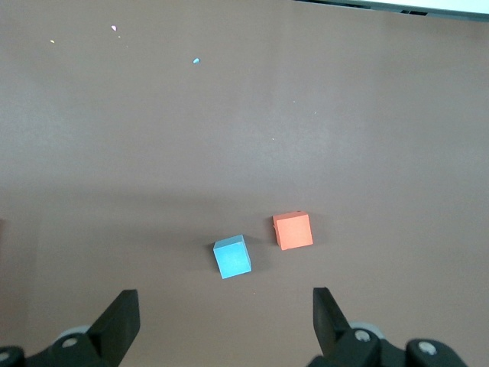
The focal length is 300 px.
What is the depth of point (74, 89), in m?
0.593
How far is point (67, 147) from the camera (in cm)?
60.1
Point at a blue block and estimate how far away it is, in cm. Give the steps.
Position in the image: (231, 255)
Endpoints: (217, 261), (247, 252)
Size in pixels = sqrt((247 - 217)**2 + (261 - 252)**2) = 31 px
Actual size ~ 6.0 cm
Distance from the camera = focal length * actual size / size in pixels = 300 * 6.0 / 31 = 58.1 cm
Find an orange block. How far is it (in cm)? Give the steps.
Position in the image: (293, 225)
Endpoints: (275, 233), (309, 227)
Size in pixels = sqrt((309 - 275)**2 + (233 - 227)**2) = 35 px
Actual size ~ 6.5 cm
Distance from the camera = focal length * actual size / size in pixels = 300 * 6.5 / 35 = 55.7 cm
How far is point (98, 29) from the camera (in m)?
0.587
